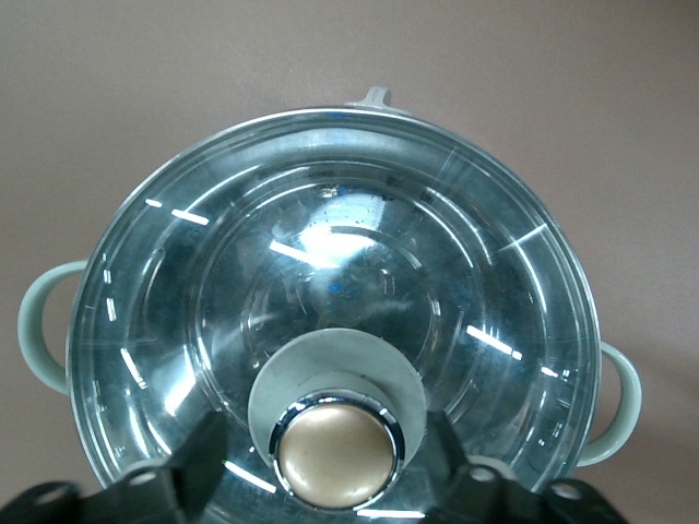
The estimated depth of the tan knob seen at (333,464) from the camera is 13.7cm.
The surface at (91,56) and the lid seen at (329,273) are 24.1cm apart.
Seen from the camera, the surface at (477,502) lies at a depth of 9.7cm.
